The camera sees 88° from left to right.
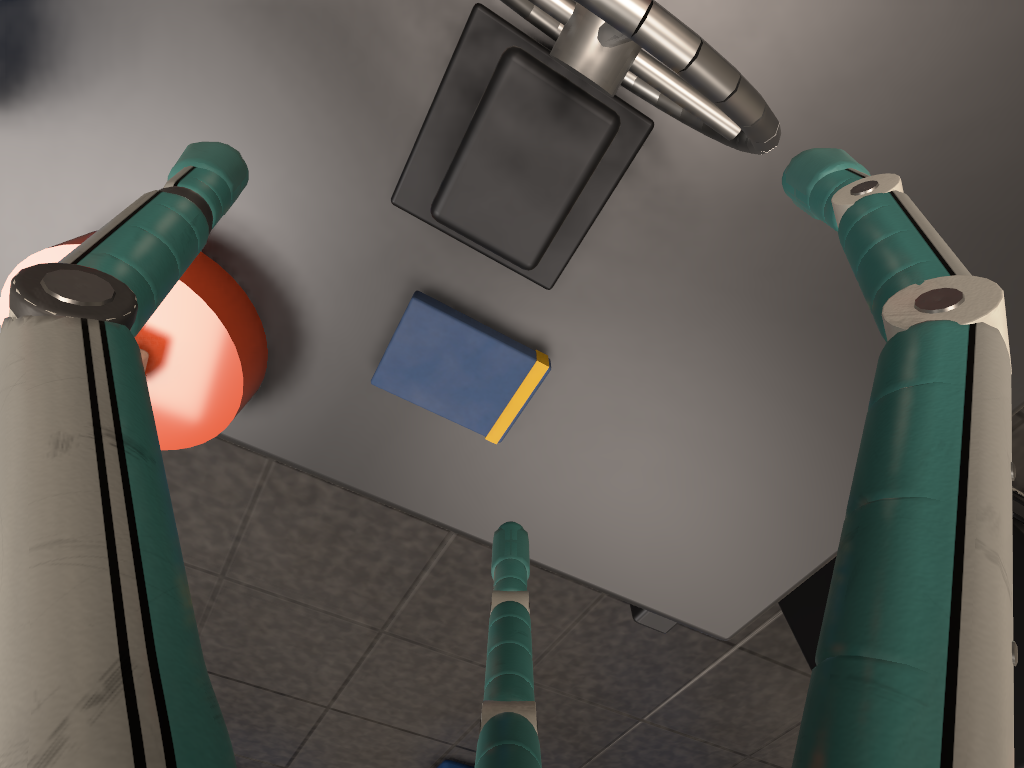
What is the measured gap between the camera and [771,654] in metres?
2.028

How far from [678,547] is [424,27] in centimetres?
53.1

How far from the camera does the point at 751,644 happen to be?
1.998 meters

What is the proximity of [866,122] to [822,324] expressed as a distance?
153mm

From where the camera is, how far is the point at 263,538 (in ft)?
5.724

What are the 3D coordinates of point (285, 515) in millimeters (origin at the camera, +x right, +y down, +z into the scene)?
(-726, 421, 1692)

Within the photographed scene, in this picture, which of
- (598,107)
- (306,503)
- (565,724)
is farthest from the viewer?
(565,724)

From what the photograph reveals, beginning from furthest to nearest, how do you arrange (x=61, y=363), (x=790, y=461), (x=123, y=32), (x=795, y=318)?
(x=790, y=461) → (x=795, y=318) → (x=123, y=32) → (x=61, y=363)

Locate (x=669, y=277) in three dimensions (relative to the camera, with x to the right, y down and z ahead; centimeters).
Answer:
(12.7, -8.6, 42.6)

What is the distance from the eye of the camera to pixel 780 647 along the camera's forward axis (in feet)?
6.580

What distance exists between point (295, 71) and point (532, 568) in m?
1.687

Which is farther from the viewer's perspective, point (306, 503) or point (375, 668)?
point (375, 668)

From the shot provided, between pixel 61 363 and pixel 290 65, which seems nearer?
pixel 61 363

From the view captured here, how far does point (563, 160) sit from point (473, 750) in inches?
109.33

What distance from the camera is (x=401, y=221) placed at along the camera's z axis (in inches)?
15.97

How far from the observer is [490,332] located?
0.439 m

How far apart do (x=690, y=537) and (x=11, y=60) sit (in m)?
0.689

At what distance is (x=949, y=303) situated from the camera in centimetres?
7.6

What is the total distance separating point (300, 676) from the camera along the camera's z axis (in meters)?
2.136

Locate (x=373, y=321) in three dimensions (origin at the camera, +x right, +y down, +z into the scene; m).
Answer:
(-0.118, -0.053, 0.448)

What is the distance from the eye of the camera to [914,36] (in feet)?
1.124

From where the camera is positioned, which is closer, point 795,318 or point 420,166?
point 420,166

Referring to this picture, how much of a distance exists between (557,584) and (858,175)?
6.153ft
